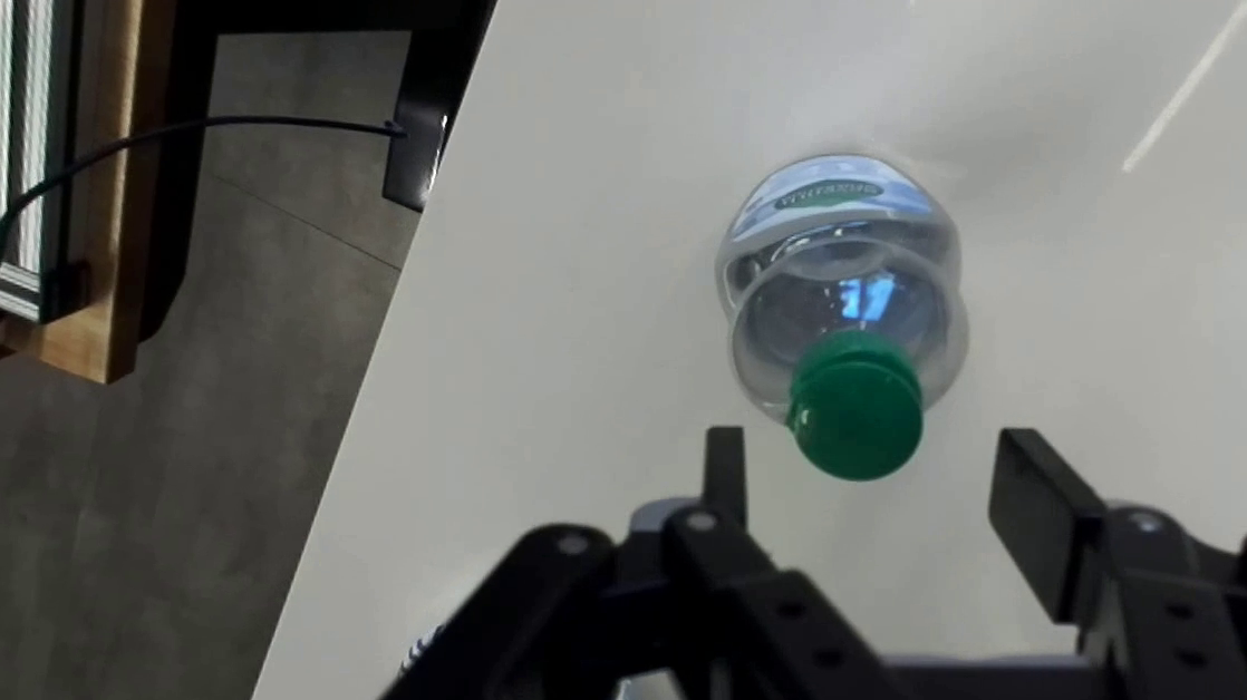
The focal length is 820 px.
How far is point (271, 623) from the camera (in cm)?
171.2
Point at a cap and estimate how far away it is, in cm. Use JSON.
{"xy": [858, 418], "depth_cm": 17.7}
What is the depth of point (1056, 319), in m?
0.41
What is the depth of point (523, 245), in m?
0.41
